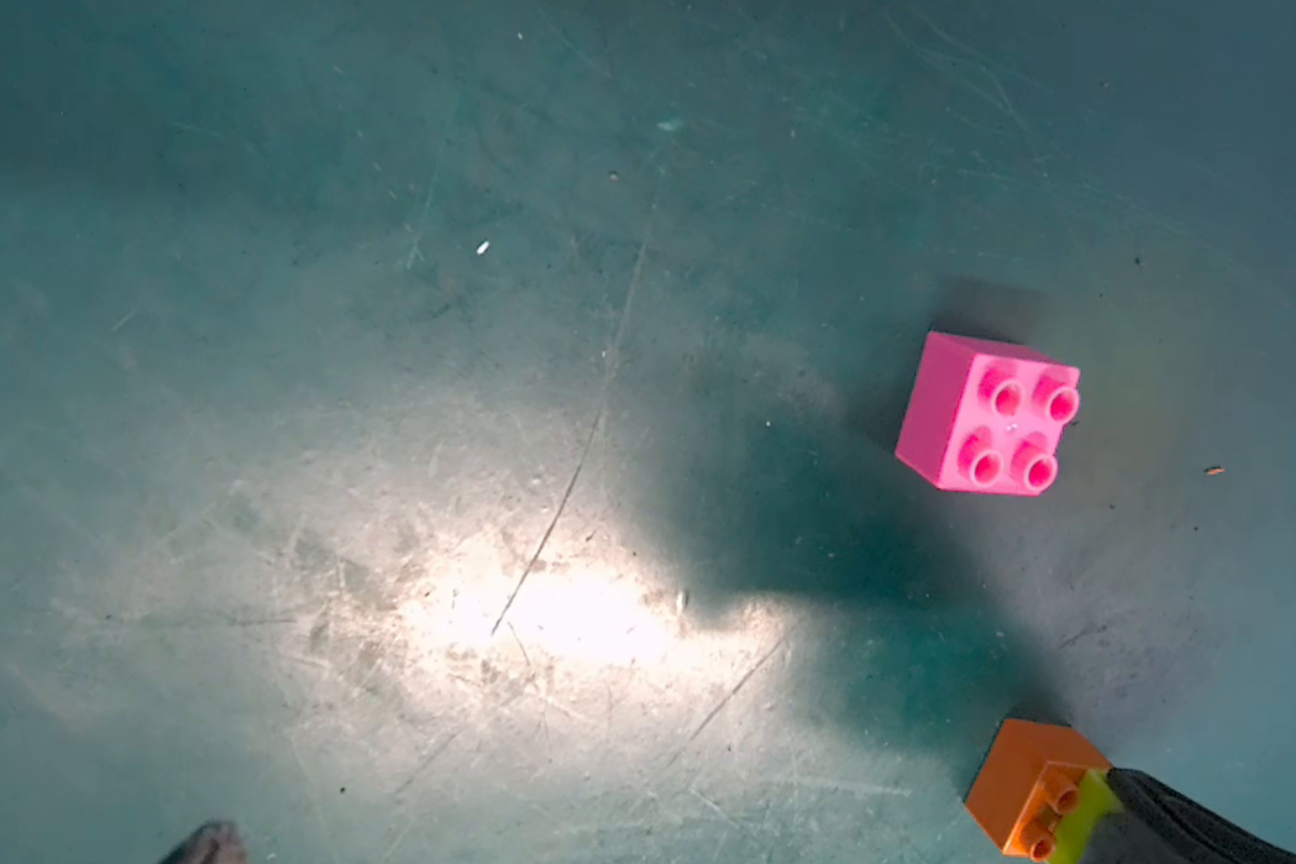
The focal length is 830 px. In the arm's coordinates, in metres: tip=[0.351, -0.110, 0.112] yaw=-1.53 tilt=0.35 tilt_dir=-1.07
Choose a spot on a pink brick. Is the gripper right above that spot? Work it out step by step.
Pink brick: pixel (988, 414)
Spot straight below the gripper: (534, 430)
Offset right in the picture: about 0.104 m
Offset up in the picture: about -0.003 m
Picture right, in the arm's axes = (cos(yaw), sin(yaw)) = (cos(-1.53), sin(-1.53)) = (0.041, -0.999)
Picture up, in the arm's axes = (-sin(yaw), cos(yaw)) = (0.999, 0.041)
Move = offset right * picture right + offset up * picture up = 0.104 * (0.041, -0.999) + (-0.003) * (0.999, 0.041) = (0.001, -0.104) m
New position = tip + move = (0.351, -0.110) + (0.001, -0.104) = (0.352, -0.214) m
Length of the move = sqrt(0.001^2 + (-0.104)^2) = 0.104 m
Lined up (within 0.02 m)? 0.104 >= 0.02, so no
